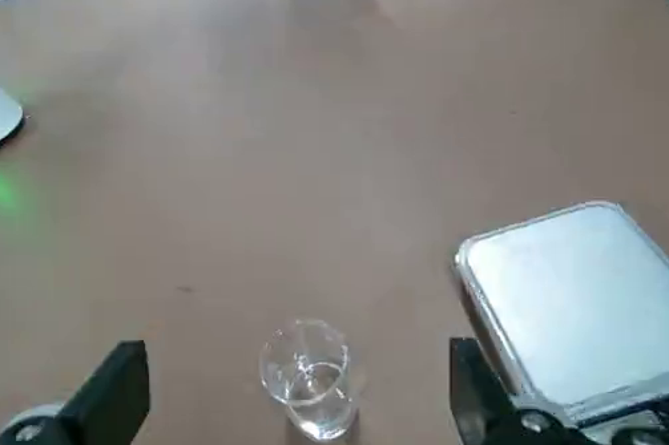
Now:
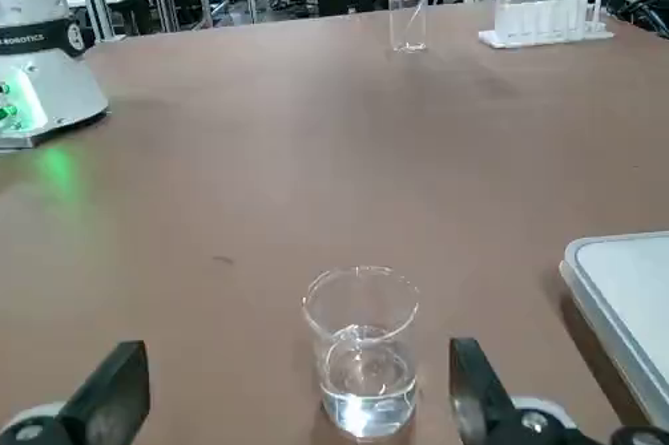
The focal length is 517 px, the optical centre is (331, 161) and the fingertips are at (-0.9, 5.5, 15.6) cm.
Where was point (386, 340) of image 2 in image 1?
[330, 362]
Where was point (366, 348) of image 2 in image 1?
[316, 368]
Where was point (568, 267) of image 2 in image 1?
[461, 265]
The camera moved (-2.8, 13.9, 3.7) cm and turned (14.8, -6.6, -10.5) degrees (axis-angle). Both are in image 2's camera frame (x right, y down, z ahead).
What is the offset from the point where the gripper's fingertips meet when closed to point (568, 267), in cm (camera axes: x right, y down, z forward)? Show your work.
Match in image 1: (461, 265)
Lens distortion: small
Corrected for the turn = (461, 265) rotated by (-14.8, 6.6, 10.5) degrees = (505, 454)
Parallax in y = 454 - 267 = 187 px
Pixels from centre = 454 - 161 = 293 px
Depth = (focal length · move down - pixels from centre · move ahead) / parallax = (517 · 13.9 - 293 · 3.7) / 187 = (7186.3 - 1084.1) / 187 = 6102.2 / 187 = 32.6 cm
Right of the camera = (x - centre x) · depth / focal length = (568 - 331) · 32.6 / 517 = 14.9 cm
Down from the camera = (y - centre y) · depth / focal length = (267 - 161) · 32.6 / 517 = 6.7 cm
From the fingertips = (right, down, depth) - fingertips = (14.9, 6.7, 32.6) - (-0.9, 5.5, 15.6) = (15.8, 1.2, 17.0) cm
Would closing now pinch that exact spot? no
